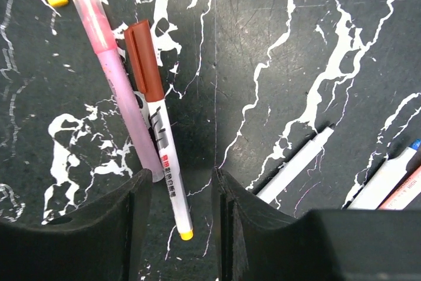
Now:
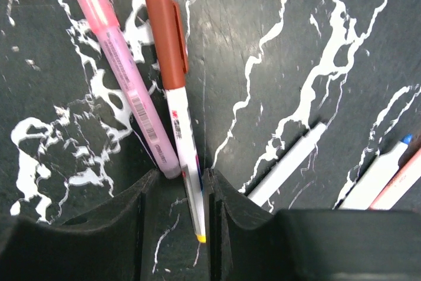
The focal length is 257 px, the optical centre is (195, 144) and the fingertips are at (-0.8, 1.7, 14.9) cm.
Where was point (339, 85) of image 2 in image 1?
[345, 90]
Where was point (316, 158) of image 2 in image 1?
[322, 160]
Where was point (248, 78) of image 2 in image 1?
[256, 82]
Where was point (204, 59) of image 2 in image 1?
[216, 65]
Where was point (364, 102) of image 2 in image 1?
[371, 107]
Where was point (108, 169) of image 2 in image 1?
[128, 160]
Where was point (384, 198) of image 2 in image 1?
[392, 203]
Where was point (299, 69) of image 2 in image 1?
[305, 74]
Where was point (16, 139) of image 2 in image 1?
[52, 131]
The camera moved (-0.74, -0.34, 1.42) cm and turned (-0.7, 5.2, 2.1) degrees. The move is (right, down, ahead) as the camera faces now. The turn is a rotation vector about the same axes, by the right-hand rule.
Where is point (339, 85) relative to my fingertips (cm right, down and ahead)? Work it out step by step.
Same point in image 1: (345, 90)
Lens distortion: small
Corrected for the turn = (345, 90) rotated by (0.7, -5.2, -2.1) degrees = (314, 84)
Disparity in x = 314 - 339 = -25 px
Pixels from centre = 314 - 195 = 119 px
Depth = (focal length * move right - pixels from centre * move ahead) / disparity = (257 * (-0.74) - 119 * 1.42) / (-25) = (-190.18 - 168.98) / (-25) = -359.16 / (-25) = 14.4 cm
Right of the camera = (x - centre x) * depth / focal length = (339 - 195) * 14.4 / 257 = 8.1 cm
Down from the camera = (y - centre y) * depth / focal length = (85 - 144) * 14.4 / 257 = -3.3 cm
From the fingertips = (right, down, depth) - fingertips = (8.1, -3.3, 14.4) - (-0.8, 1.7, 14.9) = (8.9, -5.0, -0.5) cm
Between the fingers? no
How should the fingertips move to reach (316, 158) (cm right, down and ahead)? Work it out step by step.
Same point in image 1: (322, 160)
Lens distortion: small
Corrected for the turn = (322, 160) rotated by (0.7, -5.2, -2.1) degrees = (295, 152)
Disparity in x = 295 - 316 = -21 px
Pixels from centre = 295 - 195 = 100 px
Depth = (focal length * move right - pixels from centre * move ahead) / disparity = (257 * (-0.74) - 100 * 1.42) / (-21) = (-190.18 - 142) / (-21) = -332.18 / (-21) = 15.8 cm
Right of the camera = (x - centre x) * depth / focal length = (316 - 195) * 15.8 / 257 = 7.4 cm
Down from the camera = (y - centre y) * depth / focal length = (158 - 144) * 15.8 / 257 = 0.9 cm
From the fingertips = (right, down, depth) - fingertips = (7.4, 0.9, 15.8) - (-0.8, 1.7, 14.9) = (8.2, -0.8, 0.9) cm
Between the fingers? no
